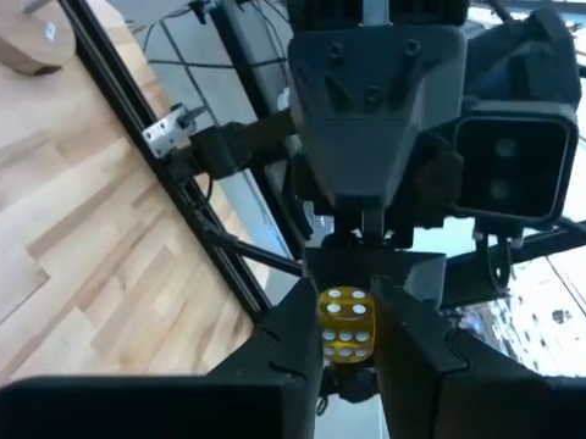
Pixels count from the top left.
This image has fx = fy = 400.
camera range to the small yellow die at (344, 328): 96 mm
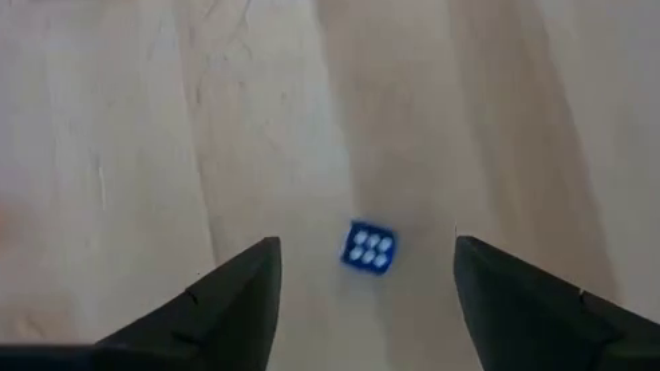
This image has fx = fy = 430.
camera range to point (161, 75): 141 mm
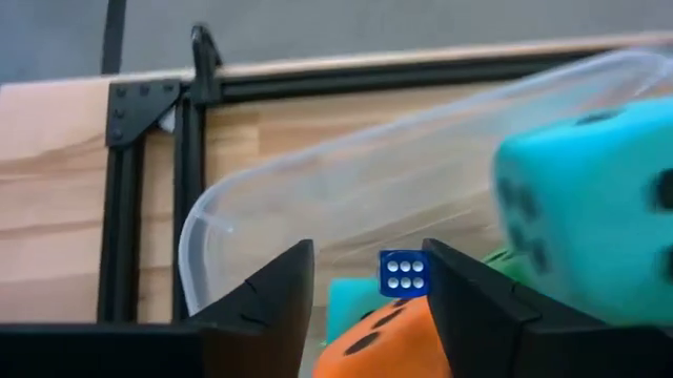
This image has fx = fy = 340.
camera range to the tiny blue die at (405, 274): 101 mm
